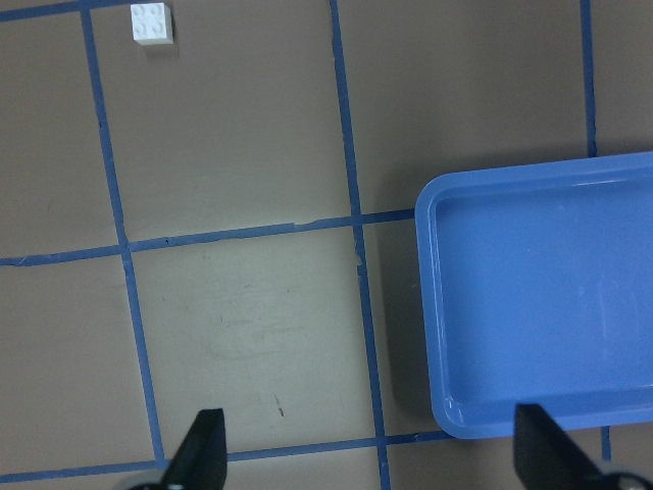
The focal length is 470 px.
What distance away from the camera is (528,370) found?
49.8 centimetres

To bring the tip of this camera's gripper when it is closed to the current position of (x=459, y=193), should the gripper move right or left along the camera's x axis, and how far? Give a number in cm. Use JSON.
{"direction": "right", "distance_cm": 11.6}

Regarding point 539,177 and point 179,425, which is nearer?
point 539,177

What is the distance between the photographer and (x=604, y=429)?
0.506 m

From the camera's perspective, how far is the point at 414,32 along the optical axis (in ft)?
1.513

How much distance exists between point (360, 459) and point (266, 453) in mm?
102

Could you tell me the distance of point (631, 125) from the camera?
18.40 inches

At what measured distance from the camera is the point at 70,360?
0.506m

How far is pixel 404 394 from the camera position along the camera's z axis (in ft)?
1.658

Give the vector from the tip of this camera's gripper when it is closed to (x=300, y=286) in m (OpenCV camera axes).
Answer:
(-0.042, -0.016, 0.333)

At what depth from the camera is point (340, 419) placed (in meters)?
0.510

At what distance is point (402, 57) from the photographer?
0.464m

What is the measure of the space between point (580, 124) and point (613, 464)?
366 millimetres

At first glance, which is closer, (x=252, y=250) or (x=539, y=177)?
(x=539, y=177)

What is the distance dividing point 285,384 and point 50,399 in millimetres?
256

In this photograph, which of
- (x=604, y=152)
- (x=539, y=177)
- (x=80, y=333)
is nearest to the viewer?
(x=539, y=177)

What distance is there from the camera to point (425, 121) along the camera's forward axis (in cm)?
47.1

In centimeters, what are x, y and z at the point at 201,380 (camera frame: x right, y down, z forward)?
(-13.7, 14.3, 50.7)

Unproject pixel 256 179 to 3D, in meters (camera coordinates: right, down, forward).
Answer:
(-0.074, -0.069, 0.481)

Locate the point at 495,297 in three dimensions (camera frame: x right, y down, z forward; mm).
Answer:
(171, 52, 488)

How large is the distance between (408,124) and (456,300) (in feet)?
0.612

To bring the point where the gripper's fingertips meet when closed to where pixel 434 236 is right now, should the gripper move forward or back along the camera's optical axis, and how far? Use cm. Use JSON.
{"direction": "forward", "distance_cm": 31.6}

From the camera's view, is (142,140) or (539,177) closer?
(539,177)

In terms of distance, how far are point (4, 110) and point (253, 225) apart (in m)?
0.276

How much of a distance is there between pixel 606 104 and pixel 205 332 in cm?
46.7

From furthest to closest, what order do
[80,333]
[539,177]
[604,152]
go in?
[80,333] → [604,152] → [539,177]

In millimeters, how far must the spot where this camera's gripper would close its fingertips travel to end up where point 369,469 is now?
403
